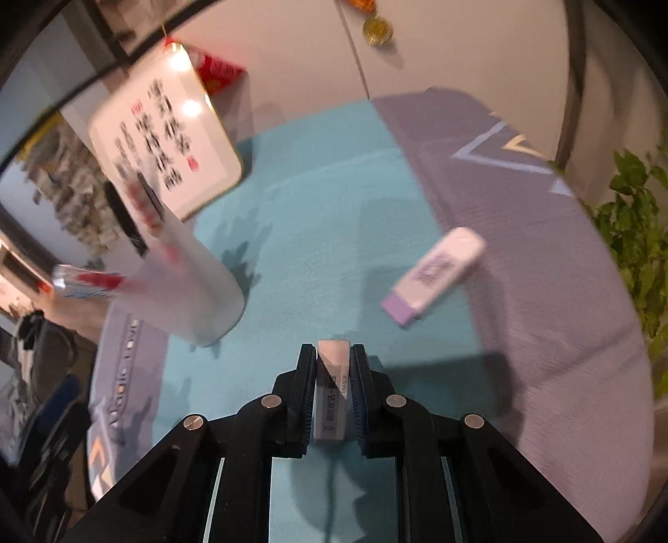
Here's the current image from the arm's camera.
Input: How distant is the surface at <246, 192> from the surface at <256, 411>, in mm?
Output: 268 millimeters
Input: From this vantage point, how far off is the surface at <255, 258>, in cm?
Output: 21.8 centimeters
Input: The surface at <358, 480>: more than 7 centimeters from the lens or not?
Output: yes
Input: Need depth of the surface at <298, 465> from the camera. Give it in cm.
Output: 12.4 centimeters
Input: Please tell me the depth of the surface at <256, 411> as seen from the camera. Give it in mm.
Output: 72 millimeters
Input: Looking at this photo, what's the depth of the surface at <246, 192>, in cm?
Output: 28.0 centimeters
